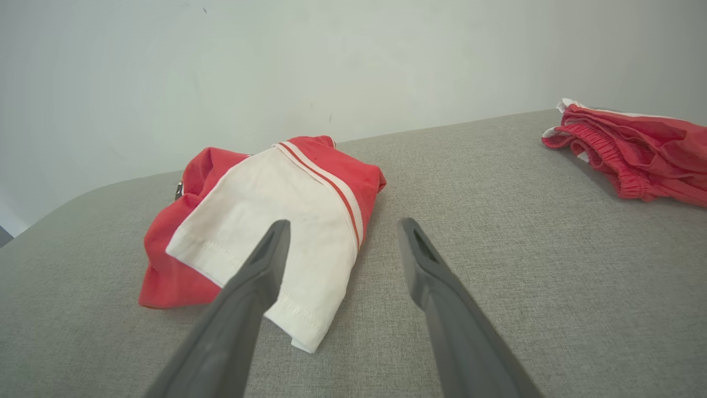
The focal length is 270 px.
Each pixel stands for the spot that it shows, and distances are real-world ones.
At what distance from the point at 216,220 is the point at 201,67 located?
55.6 centimetres

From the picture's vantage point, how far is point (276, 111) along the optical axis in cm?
61.0

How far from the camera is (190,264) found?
0.565 ft

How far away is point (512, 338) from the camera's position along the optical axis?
16.2cm

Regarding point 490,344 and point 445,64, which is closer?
point 490,344

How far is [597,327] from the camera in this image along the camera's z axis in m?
0.157

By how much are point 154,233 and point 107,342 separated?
12.4 centimetres

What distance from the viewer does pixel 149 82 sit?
0.584 meters

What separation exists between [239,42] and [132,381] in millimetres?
592

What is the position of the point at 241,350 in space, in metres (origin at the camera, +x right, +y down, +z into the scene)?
(-0.028, 0.033, 0.066)

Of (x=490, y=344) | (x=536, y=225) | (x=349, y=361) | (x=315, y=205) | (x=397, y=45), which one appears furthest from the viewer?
(x=397, y=45)

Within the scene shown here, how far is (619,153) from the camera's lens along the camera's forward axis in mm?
226

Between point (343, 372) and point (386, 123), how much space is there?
21.65 inches

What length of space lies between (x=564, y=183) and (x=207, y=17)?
0.658m

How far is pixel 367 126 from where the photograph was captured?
61.9 centimetres

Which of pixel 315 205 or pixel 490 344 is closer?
pixel 490 344

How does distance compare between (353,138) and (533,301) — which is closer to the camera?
(533,301)

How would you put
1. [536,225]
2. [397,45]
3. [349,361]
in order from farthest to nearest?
[397,45]
[536,225]
[349,361]

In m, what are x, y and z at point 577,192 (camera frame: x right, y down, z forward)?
(0.205, -0.025, 0.243)

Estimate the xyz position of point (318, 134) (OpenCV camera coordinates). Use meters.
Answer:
(-0.087, -0.201, 0.635)

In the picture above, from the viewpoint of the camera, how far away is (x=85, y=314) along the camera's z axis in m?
0.239

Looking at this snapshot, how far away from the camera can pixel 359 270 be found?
21.9 centimetres

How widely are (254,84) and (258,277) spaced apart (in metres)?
0.616
